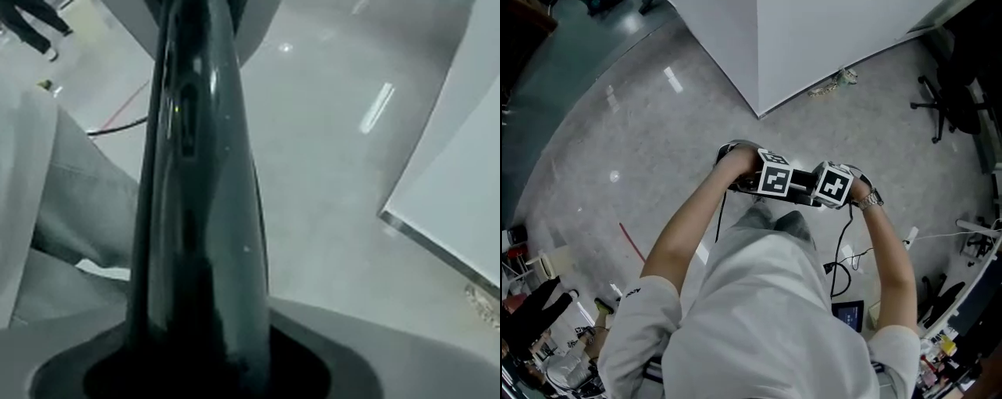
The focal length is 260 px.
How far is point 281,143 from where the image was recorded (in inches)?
44.87

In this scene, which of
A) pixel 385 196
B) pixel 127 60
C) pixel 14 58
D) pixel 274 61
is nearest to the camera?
pixel 385 196

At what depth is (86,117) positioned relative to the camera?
1.43 m

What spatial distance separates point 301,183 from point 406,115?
1.887ft

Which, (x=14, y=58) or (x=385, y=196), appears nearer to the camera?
(x=385, y=196)

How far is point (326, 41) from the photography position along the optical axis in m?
1.28

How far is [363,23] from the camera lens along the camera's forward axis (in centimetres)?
128.4

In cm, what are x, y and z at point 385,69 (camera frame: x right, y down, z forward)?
(69.2, -62.5, 116.6)

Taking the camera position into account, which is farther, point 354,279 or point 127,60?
point 127,60

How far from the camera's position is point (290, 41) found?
1.33 metres

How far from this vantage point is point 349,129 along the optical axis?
3.619ft

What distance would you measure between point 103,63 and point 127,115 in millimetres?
686

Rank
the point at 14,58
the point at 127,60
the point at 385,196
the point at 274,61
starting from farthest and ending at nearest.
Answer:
the point at 14,58 > the point at 127,60 > the point at 274,61 > the point at 385,196

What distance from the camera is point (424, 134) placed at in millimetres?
937

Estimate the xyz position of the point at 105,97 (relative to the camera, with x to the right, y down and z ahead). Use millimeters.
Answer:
(-927, -654, 1464)

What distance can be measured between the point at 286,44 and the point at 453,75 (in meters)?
0.86

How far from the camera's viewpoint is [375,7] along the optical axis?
1.17 meters

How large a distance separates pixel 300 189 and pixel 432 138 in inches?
21.97

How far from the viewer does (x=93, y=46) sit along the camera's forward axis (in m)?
1.74

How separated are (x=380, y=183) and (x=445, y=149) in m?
0.28

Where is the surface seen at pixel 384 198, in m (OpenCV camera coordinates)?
(0.519, 0.001, 0.992)

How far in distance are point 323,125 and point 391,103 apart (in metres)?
0.34

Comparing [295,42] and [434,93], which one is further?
[295,42]
